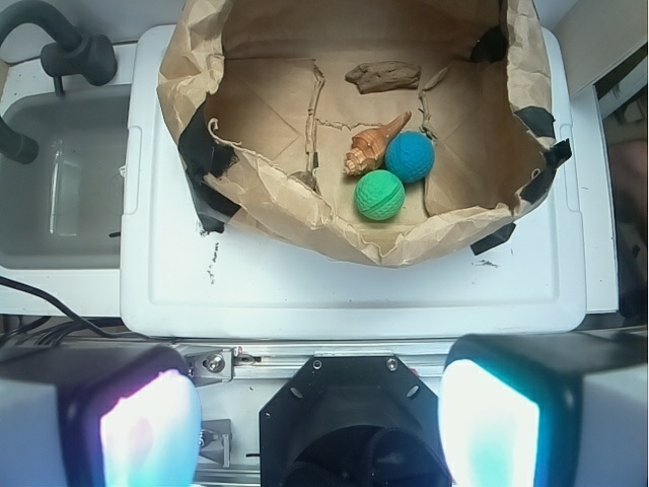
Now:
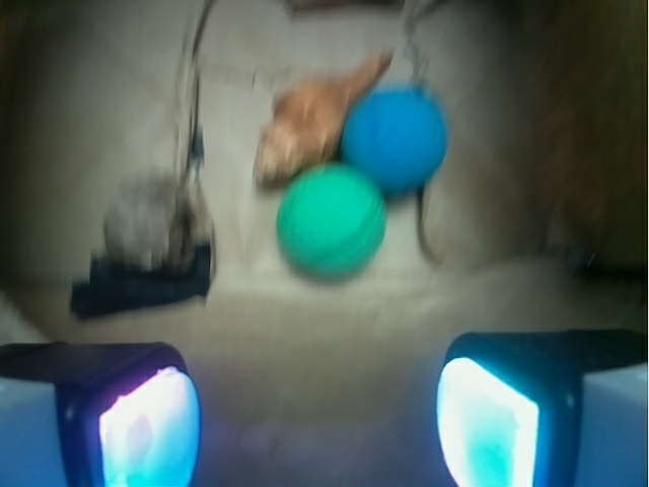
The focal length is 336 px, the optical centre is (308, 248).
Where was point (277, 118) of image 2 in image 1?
[353, 148]
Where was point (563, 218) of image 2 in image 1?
[498, 195]
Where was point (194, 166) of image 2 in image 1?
[313, 171]
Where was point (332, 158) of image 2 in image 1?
[379, 167]
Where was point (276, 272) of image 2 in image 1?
[352, 219]
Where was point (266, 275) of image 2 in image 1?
[347, 221]
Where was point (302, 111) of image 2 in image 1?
[366, 144]
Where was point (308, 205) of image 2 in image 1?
[370, 185]
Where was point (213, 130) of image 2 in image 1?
[322, 152]
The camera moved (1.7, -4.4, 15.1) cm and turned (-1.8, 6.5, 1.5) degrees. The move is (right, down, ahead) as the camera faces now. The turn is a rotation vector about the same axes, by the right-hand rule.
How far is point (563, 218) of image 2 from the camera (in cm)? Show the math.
Match in image 1: (498, 195)
Lens distortion: too large to triangulate
Depth by eye ≈ 13.6 cm
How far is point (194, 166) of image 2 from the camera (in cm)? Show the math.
Match in image 1: (313, 171)
Lens distortion: small
With the camera's turn undone = (313, 171) rotated by (1.8, -6.5, -1.5) degrees = (272, 160)
Parallax in x = 272 - 194 = 78 px
Pixels from centre = 272 - 308 = -36 px
Depth = (focal length · move right - pixels from centre · move ahead) / parallax = (336 · 1.7 - (-36) · 15.1) / 78 = (571.2 - (-543.6)) / 78 = 1114.8 / 78 = 14.3 cm
